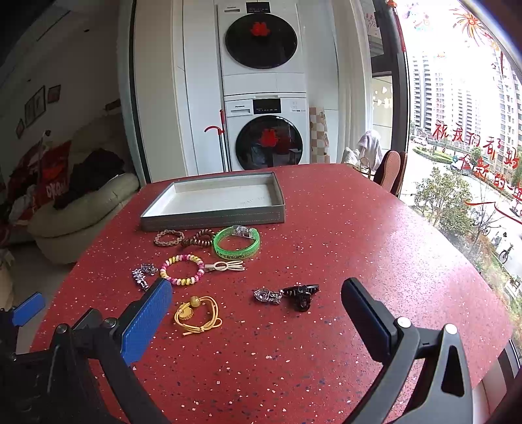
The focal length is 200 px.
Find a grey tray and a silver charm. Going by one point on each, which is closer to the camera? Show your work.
Grey tray: pixel (245, 198), depth ≈ 47.3 cm
Silver charm: pixel (263, 295), depth ≈ 22.7 cm
Depths: 22.7 < 47.3
Closer: silver charm
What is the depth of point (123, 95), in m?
0.863
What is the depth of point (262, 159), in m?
1.443
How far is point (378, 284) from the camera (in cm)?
22.1
